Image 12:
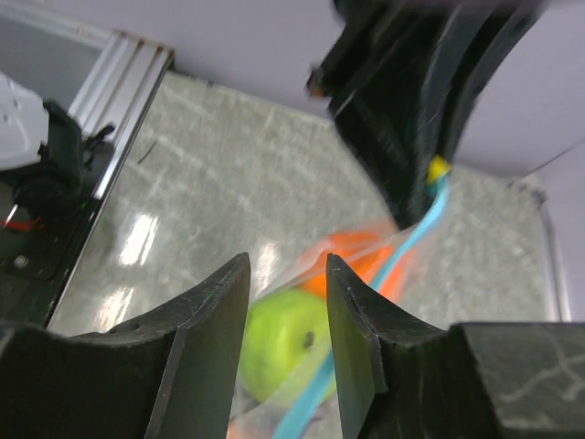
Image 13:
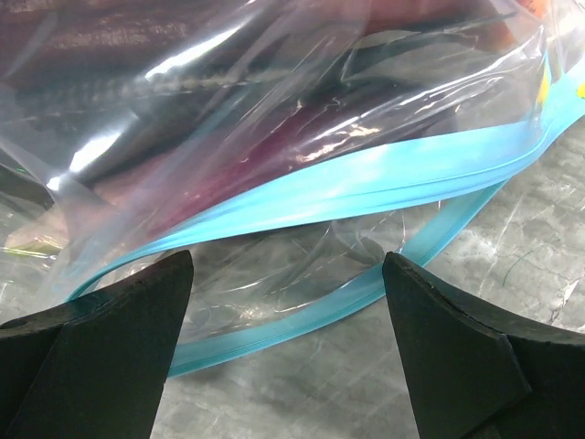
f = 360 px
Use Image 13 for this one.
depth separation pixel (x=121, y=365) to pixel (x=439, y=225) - 0.060 m
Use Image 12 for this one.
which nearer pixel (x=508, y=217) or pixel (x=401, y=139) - Pixel (x=401, y=139)
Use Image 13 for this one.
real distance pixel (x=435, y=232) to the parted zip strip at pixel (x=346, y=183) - 0.050 m
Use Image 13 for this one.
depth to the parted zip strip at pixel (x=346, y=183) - 0.129 m
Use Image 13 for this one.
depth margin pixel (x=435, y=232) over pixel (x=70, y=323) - 0.076 m
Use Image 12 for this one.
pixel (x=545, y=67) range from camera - 0.514 m
